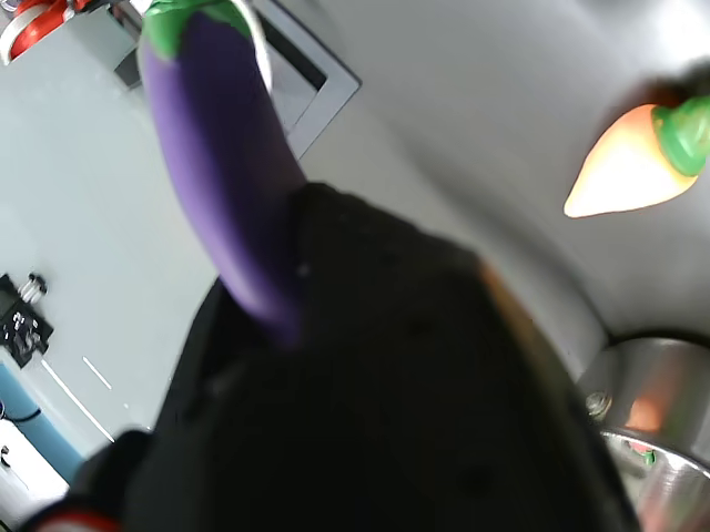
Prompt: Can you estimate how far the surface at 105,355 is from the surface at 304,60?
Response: About 361 millimeters.

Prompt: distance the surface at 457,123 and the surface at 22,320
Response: About 459 millimeters.

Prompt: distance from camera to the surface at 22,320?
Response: About 410 millimeters.

